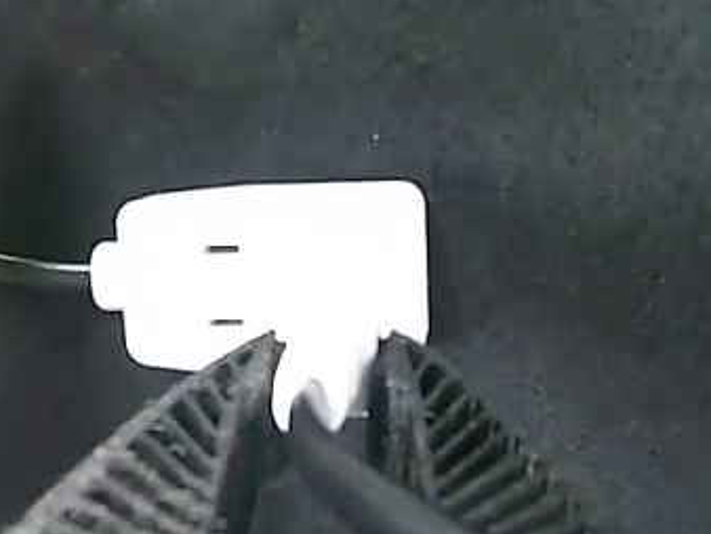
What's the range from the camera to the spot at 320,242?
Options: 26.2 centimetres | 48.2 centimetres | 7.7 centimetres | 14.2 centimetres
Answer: 14.2 centimetres
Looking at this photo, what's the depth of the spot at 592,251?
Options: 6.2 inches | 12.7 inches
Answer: 6.2 inches
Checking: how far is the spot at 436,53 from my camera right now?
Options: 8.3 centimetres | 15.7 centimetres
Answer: 15.7 centimetres
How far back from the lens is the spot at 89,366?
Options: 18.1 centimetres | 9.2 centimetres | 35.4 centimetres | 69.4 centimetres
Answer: 18.1 centimetres
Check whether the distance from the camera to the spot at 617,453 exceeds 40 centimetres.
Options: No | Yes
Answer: No
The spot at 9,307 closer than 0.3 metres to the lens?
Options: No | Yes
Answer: Yes
